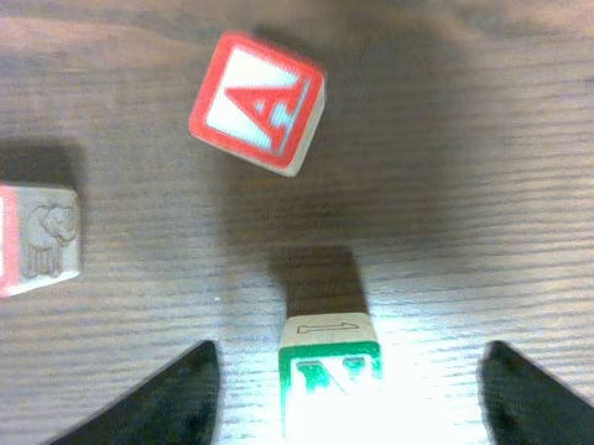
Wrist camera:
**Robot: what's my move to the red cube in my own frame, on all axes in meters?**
Left by 0.092 m, then up by 0.020 m, then forward by 0.024 m.

